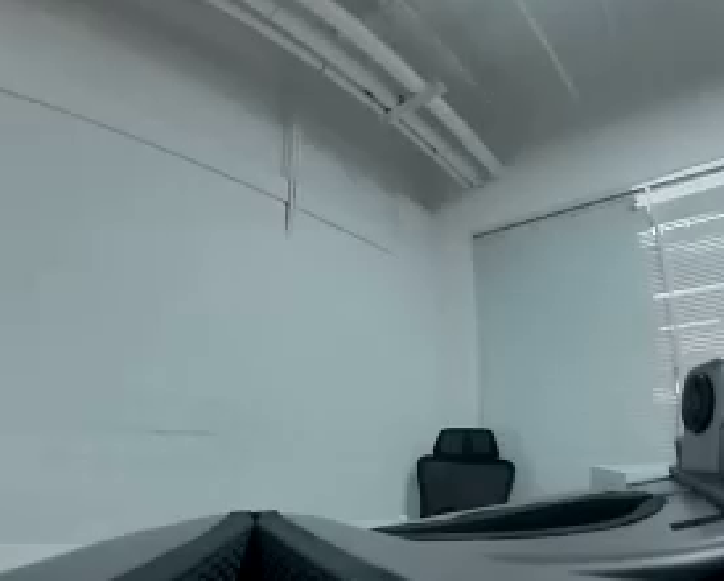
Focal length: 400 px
(1) What is the depth value of the point at x=490, y=48? A rough figure will do.
Solution: approximately 2.6 m
(2) Compute the depth of the point at x=434, y=128 in camera coordinates. A rough figure will do.
Solution: approximately 2.3 m
(3) Estimate how far from the lens the point at x=122, y=468 is. A rough figure will do.
Solution: approximately 1.1 m
(4) What's the range from the camera to the point at x=558, y=180? A rough figure will do.
Solution: approximately 2.5 m
(5) What's the depth of the point at x=342, y=476 in this frame? A rough figure will do.
Solution: approximately 1.8 m
(6) Find the distance between the point at x=122, y=468 and the point at x=342, y=476. A rough figure will do.
Solution: approximately 1.1 m
(7) Could you check if the point at x=91, y=421 is closer to the camera than 0.5 m? Write 1 for yes and 0 for no.
Solution: 0
(8) From the camera, how far is the point at x=315, y=394? A rough figure will do.
Solution: approximately 1.8 m
